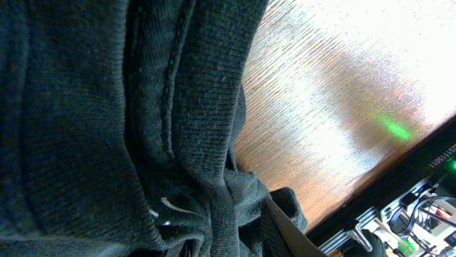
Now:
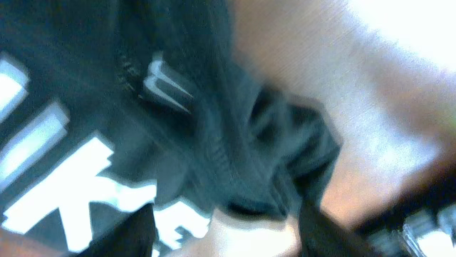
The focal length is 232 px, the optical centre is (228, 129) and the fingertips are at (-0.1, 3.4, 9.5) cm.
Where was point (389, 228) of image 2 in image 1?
[345, 229]
